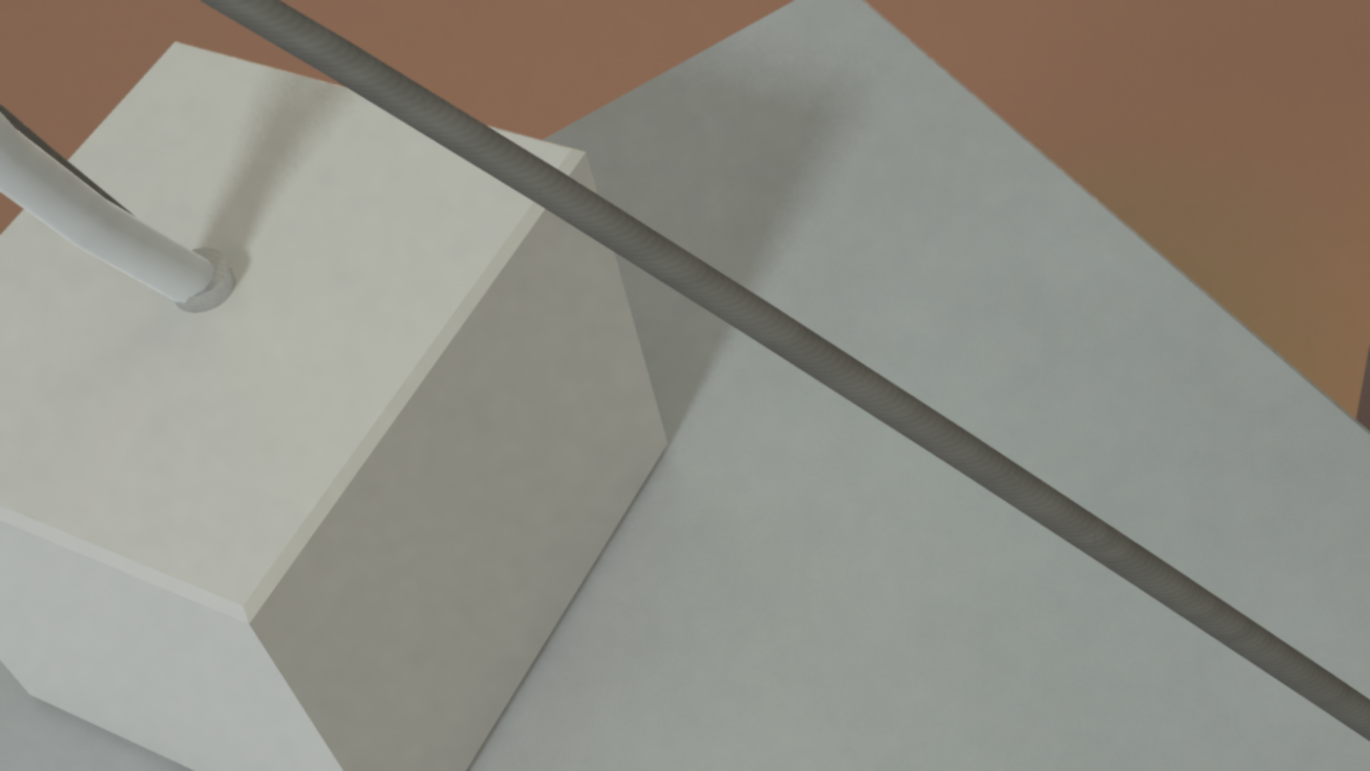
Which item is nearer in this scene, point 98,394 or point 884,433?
point 98,394

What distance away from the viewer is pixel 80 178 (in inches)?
14.65

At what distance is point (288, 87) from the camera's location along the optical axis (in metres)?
0.44

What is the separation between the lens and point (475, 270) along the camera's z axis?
0.39 m

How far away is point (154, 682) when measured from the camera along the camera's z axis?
0.41 m

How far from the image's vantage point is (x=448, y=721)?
0.43 m

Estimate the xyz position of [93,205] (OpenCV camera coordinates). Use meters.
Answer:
(-0.111, -0.034, 0.365)

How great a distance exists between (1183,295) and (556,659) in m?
0.19

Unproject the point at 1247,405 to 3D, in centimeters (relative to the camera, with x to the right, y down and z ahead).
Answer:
(13.8, 0.5, 47.6)

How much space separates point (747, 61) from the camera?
0.58 m

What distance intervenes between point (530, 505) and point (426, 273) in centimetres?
6.7

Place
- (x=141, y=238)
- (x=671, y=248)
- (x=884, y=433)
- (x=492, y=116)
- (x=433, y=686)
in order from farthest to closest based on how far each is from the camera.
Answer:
(x=492, y=116), (x=884, y=433), (x=433, y=686), (x=141, y=238), (x=671, y=248)

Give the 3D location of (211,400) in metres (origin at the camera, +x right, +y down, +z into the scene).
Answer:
(-0.093, 0.003, 0.384)

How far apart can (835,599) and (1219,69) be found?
121.8 cm

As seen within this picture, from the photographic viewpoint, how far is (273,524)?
0.36 metres

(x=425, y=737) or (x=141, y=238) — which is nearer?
(x=141, y=238)

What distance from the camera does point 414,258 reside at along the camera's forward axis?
15.70 inches

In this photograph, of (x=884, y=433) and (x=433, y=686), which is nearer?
(x=433, y=686)

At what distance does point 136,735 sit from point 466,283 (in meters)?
0.15

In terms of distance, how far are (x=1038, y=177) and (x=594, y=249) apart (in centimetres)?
15.9

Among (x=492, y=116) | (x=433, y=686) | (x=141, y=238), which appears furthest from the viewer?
(x=492, y=116)

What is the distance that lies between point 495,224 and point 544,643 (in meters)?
0.12

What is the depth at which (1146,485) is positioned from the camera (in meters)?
0.47
